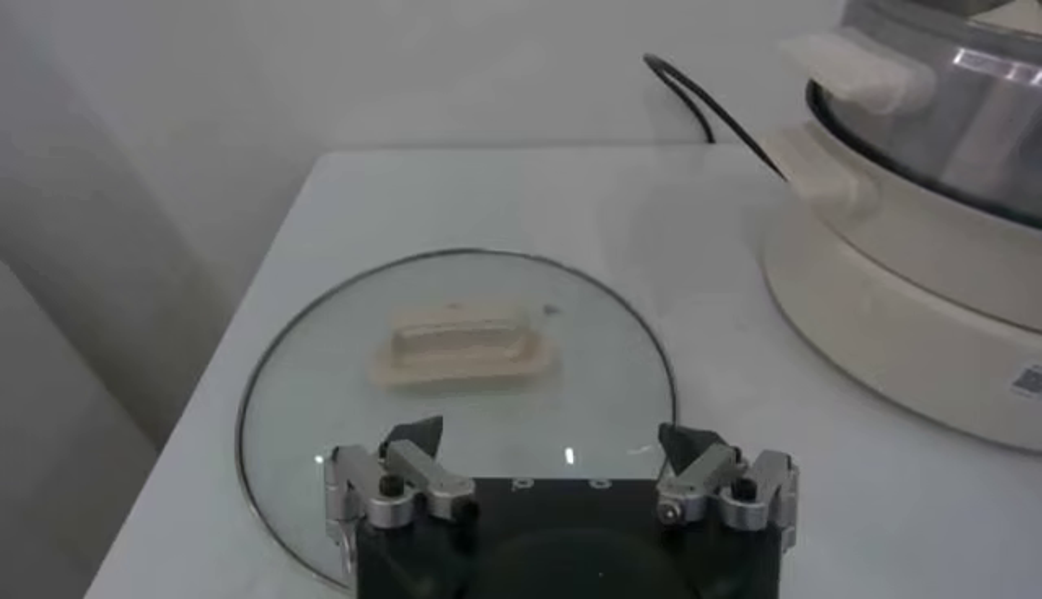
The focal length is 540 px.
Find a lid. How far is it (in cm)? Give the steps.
Location: (562, 420)
Opposite edges: (238, 467), (647, 328)
Size in the image = sqrt((647 - 238)**2 + (467 - 328)**2) = 432 px
Real size ~ 26.9 cm
Depth = focal length * real size / size in the image = 540 * 26.9 / 432 = 33.6 cm
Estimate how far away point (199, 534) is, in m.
0.269
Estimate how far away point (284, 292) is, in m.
0.408
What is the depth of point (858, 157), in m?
0.297
